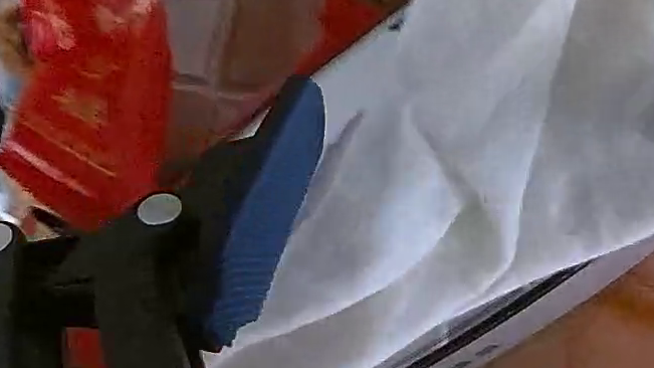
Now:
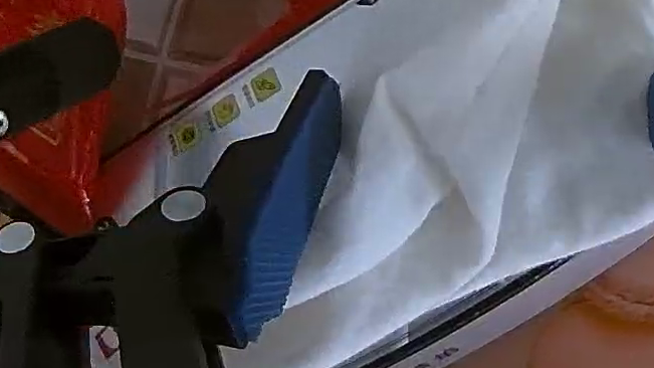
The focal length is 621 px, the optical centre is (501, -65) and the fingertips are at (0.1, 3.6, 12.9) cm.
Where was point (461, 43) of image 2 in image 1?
[478, 66]
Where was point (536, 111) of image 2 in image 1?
[551, 125]
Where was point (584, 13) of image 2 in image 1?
[595, 28]
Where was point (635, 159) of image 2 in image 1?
[652, 165]
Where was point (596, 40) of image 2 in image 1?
[608, 53]
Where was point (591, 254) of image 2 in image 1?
[614, 256]
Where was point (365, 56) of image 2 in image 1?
[391, 79]
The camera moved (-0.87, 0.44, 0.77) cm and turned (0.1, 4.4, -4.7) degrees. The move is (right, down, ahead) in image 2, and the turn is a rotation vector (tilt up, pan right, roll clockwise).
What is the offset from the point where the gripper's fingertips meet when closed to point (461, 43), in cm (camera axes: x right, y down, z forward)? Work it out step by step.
Match in image 1: (478, 66)
Lens distortion: small
With the camera's turn undone = (478, 66) rotated by (-0.1, -4.4, 4.7) degrees = (419, 64)
Parallax in x = 419 - 461 = -42 px
Pixels from centre = 419 - 501 = -82 px
Depth = (focal length × move right - pixels from centre × move ahead) / parallax = (621 × (-0.87) - (-82) × 0.77) / (-42) = (-540.27 - (-63.14)) / (-42) = -477.13 / (-42) = 11.4 cm
Right of the camera = (x - centre x) × depth / focal length = (461 - 501) × 11.4 / 621 = -0.7 cm
Down from the camera = (y - centre y) × depth / focal length = (43 - (-65)) × 11.4 / 621 = 2.0 cm
From the fingertips = (right, down, depth) - fingertips = (-0.7, 2.0, 11.4) - (0.1, 3.6, 12.9) = (-0.8, -1.6, -1.5) cm
Between the fingers? no
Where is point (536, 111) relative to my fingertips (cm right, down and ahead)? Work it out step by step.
Match in image 1: (551, 125)
Lens distortion: small
With the camera's turn undone = (551, 125) rotated by (-0.1, -4.4, 4.7) degrees = (488, 127)
Parallax in x = 488 - 536 = -48 px
Pixels from centre = 488 - 501 = -13 px
Depth = (focal length × move right - pixels from centre × move ahead) / parallax = (621 × (-0.87) - (-13) × 0.77) / (-48) = (-540.27 - (-10.01)) / (-48) = -530.26 / (-48) = 11.0 cm
Right of the camera = (x - centre x) × depth / focal length = (536 - 501) × 11.0 / 621 = 0.6 cm
Down from the camera = (y - centre y) × depth / focal length = (111 - (-65)) × 11.0 / 621 = 3.1 cm
From the fingertips = (right, down, depth) - fingertips = (0.6, 3.1, 11.0) - (0.1, 3.6, 12.9) = (0.5, -0.5, -1.9) cm
Between the fingers? yes
